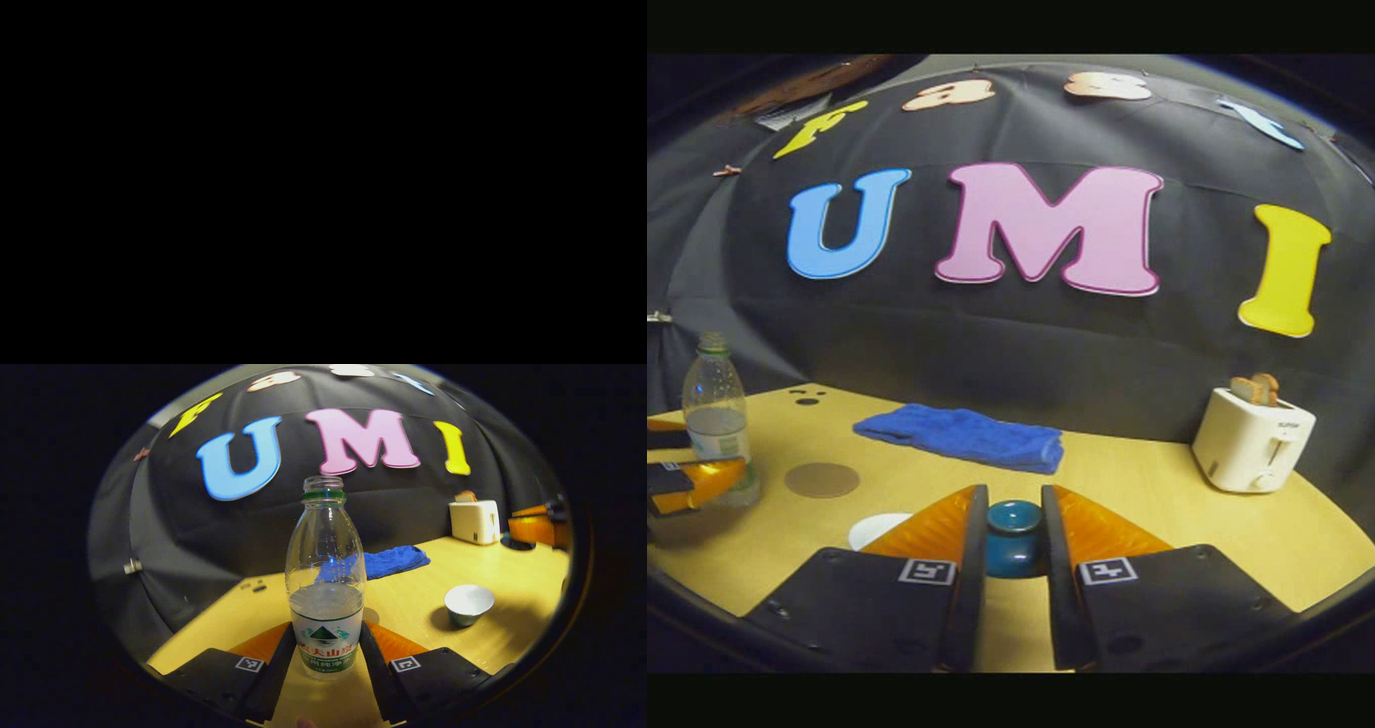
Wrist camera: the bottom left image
**Find the distance between pixel [411, 525] and the camera. (Unit: cm)**
55.3

**At what distance from the camera does pixel [388, 602] appear? (Unit: cm)**
26.2

**Which is the more faraway one, pixel [441, 626] or pixel [419, 568]?**
pixel [419, 568]

